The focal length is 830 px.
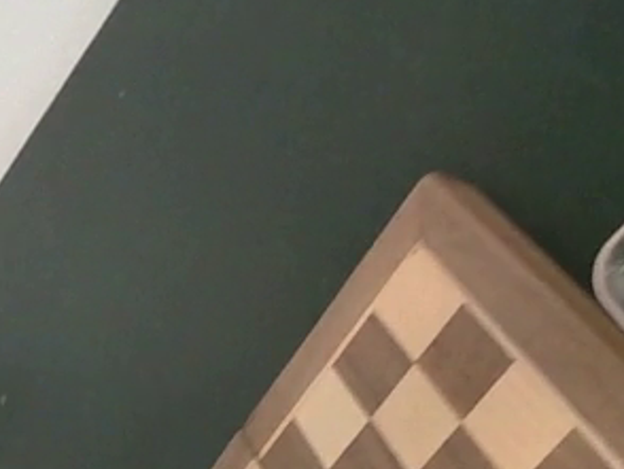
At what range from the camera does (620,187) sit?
11.59 inches

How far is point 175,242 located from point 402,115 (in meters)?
0.173

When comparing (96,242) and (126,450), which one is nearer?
(126,450)

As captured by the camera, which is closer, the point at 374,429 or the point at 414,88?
the point at 374,429

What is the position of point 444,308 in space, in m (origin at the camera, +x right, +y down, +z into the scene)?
(0.048, 0.027, 0.305)

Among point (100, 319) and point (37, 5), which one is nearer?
point (100, 319)

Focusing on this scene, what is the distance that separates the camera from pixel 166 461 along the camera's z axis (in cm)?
44.7

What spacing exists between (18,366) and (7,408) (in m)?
0.034

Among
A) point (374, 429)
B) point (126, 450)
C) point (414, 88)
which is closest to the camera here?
point (374, 429)

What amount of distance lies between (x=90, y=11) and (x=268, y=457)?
16.88 inches

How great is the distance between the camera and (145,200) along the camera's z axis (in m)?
0.522

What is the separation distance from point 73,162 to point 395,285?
0.359 m

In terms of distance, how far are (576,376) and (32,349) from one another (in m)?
0.442

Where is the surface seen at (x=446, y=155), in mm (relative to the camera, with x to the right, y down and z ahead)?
(55, -32, 353)

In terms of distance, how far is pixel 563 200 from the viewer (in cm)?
30.9

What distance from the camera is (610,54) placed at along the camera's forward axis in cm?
31.0

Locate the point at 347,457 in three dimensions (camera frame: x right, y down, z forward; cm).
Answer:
(1.4, 8.8, 32.2)

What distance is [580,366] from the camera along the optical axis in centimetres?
26.2

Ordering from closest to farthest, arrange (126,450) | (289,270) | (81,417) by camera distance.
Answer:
(289,270), (126,450), (81,417)

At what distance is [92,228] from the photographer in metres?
0.565

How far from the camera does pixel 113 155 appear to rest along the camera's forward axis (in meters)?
0.565

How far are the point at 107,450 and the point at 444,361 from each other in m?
0.274

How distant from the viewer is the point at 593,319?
0.267 meters
